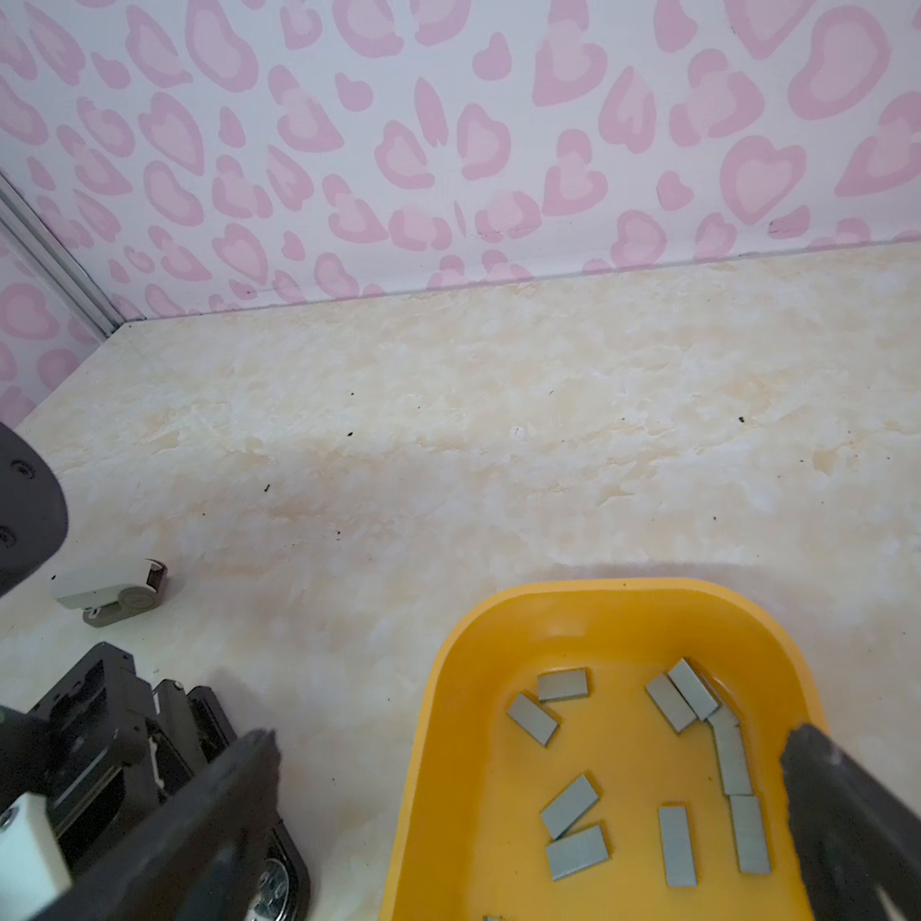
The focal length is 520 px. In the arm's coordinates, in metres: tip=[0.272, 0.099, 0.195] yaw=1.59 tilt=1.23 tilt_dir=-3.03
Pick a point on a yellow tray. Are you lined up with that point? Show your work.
Yellow tray: pixel (619, 628)
Going straight down, the gripper lands at: (623, 883)
Offset right in the image ~ 0.015 m
Offset up in the image ~ 0.095 m
Image right, in the arm's axes = (cos(yaw), sin(yaw)) = (cos(1.59), sin(1.59)) = (-0.019, 1.000)
Image up, in the arm's axes = (-sin(yaw), cos(yaw)) = (-1.000, -0.019)
Move = offset right * image right + offset up * image up = 0.015 * (-0.019, 1.000) + 0.095 * (-1.000, -0.019) = (-0.095, 0.013) m
Goal = tip + move = (0.272, 0.099) + (-0.095, 0.013) = (0.177, 0.112) m
Length of the move = sqrt((-0.095)**2 + 0.013**2) = 0.096 m
Lined up (within 0.02 m)? 0.096 >= 0.02, so no
